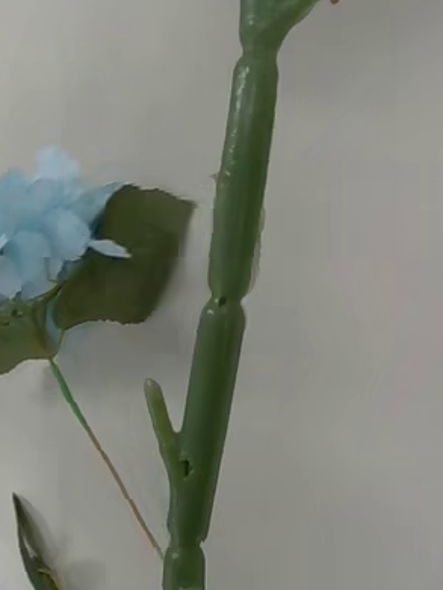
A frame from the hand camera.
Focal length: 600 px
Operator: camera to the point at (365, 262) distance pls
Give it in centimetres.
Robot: 27.8 cm
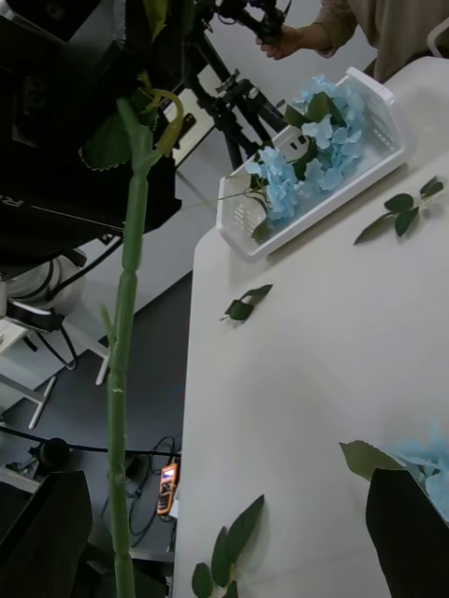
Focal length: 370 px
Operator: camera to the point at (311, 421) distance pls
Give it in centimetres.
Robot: 44.8 cm
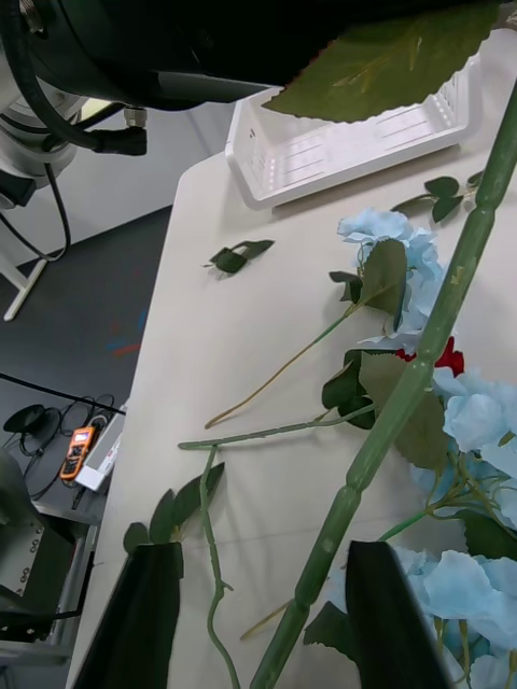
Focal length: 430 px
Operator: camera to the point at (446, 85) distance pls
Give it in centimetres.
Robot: 65.4 cm
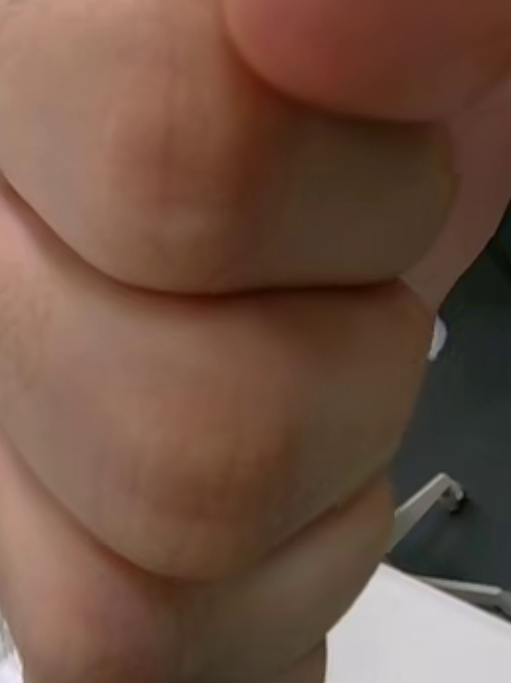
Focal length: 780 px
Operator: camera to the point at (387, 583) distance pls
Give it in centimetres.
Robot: 64.0 cm
